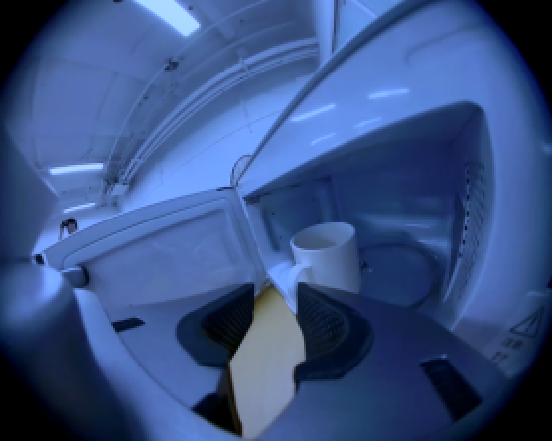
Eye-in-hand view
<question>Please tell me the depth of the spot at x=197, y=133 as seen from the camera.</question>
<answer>around 2002 mm</answer>
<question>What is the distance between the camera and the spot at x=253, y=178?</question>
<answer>around 163 mm</answer>
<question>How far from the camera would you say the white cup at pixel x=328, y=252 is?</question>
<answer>around 120 mm</answer>
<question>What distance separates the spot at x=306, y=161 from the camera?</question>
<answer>around 69 mm</answer>
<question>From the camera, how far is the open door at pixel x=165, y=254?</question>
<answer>around 161 mm</answer>
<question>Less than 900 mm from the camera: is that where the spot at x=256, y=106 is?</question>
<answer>no</answer>
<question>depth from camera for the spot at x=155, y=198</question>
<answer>around 2714 mm</answer>
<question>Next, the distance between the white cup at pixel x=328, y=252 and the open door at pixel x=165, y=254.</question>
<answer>around 223 mm</answer>
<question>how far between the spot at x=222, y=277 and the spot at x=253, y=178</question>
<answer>around 194 mm</answer>
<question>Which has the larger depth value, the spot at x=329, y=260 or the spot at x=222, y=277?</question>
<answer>the spot at x=222, y=277</answer>
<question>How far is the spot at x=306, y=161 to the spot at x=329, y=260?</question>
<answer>around 99 mm</answer>
